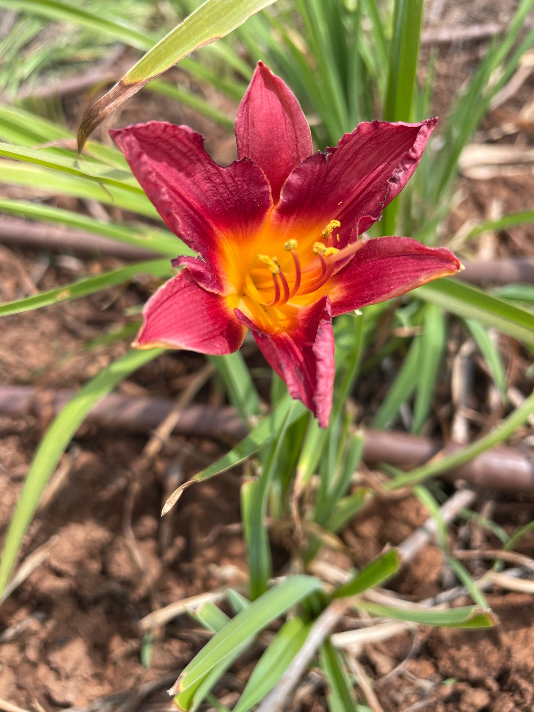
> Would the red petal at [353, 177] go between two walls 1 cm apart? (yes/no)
no
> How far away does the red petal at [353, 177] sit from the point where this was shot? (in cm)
21 cm
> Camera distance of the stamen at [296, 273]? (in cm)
21 cm
